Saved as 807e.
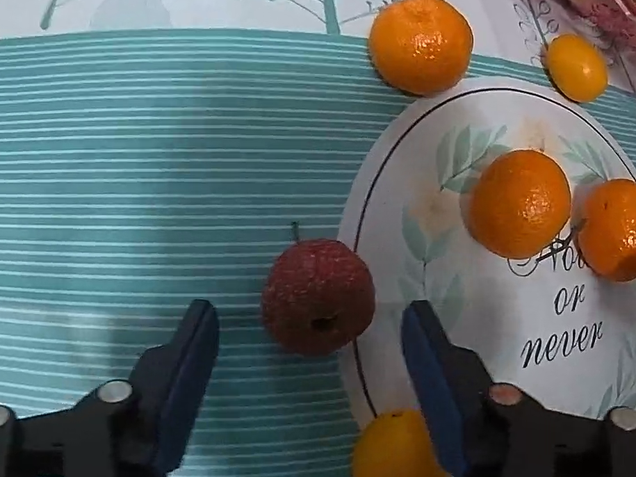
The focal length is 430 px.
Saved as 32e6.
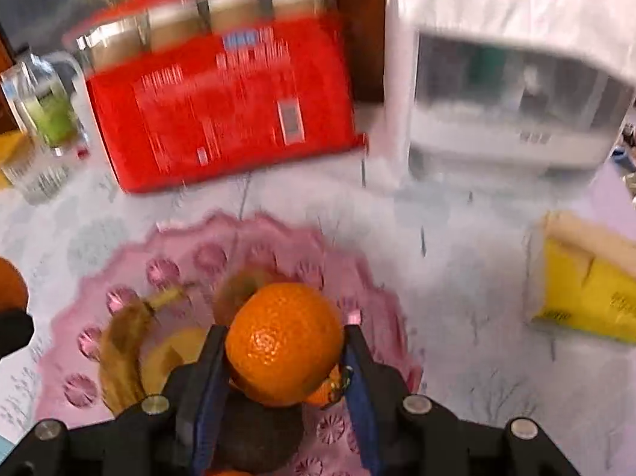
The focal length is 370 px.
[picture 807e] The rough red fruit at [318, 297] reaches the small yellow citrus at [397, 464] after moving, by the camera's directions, 2 cm right, 5 cm down and 1 cm back.
